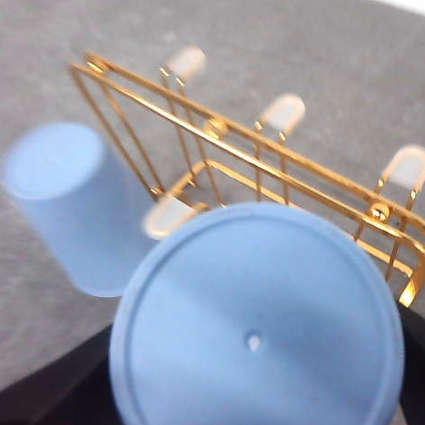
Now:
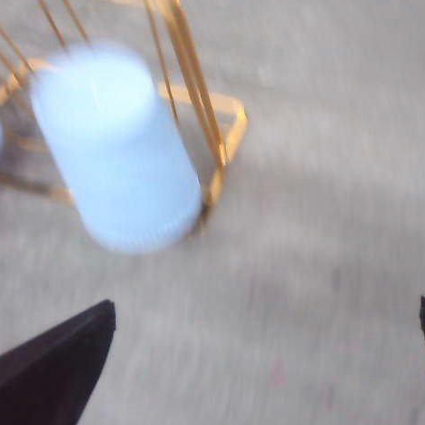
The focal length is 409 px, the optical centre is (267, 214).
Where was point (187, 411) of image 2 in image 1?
out of view
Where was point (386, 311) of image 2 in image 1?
out of view
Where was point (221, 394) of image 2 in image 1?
out of view
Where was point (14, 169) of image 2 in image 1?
hidden
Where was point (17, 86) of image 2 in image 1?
[190, 181]
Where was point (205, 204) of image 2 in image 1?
hidden
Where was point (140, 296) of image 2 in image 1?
out of view
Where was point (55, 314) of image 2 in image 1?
out of view
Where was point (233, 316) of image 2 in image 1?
out of view
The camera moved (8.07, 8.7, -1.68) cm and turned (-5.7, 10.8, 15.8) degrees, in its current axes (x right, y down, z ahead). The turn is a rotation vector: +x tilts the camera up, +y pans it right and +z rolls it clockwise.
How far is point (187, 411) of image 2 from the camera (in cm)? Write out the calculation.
In image 1: out of view, so can't triangulate
Estimated depth ≈ 27.0 cm
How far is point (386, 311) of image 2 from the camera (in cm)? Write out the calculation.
In image 1: out of view, so can't triangulate
Estimated depth ≈ 29.0 cm
